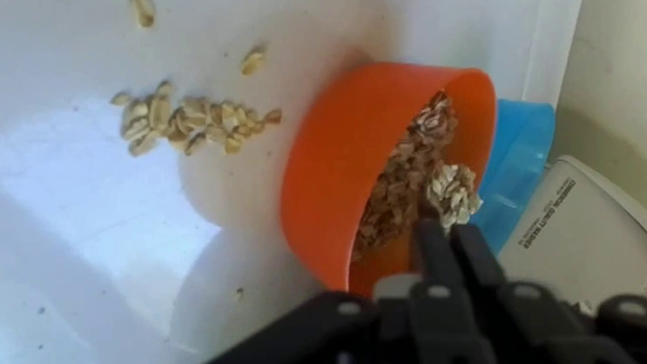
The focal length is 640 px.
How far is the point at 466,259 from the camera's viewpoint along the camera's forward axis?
0.145 meters

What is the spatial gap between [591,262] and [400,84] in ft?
1.264

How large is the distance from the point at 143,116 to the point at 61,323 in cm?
7.2

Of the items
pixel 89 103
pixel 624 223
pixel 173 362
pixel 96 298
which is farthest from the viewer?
pixel 624 223

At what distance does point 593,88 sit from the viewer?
0.631m

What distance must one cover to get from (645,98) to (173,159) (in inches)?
20.96

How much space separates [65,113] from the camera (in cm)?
17.3

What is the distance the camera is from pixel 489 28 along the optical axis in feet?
1.261

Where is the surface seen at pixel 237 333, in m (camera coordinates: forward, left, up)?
(0.291, 0.039, -0.069)

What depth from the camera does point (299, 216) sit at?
9.97 inches

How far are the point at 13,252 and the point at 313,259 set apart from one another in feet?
0.373

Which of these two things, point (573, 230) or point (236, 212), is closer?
point (236, 212)

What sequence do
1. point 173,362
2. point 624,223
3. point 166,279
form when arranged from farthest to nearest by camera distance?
1. point 624,223
2. point 173,362
3. point 166,279

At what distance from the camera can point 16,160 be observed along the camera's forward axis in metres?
0.168

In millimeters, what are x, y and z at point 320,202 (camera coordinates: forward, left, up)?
(241, 1, -8)

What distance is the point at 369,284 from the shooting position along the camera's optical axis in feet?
0.996

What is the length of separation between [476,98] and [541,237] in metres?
0.302

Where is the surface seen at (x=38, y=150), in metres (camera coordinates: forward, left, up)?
(0.171, 0.076, 0.008)

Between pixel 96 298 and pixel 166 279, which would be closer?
pixel 96 298

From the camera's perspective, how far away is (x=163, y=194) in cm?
21.5

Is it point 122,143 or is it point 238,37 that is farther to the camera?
point 238,37

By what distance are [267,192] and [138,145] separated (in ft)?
0.247

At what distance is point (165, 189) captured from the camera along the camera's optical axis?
8.44 inches
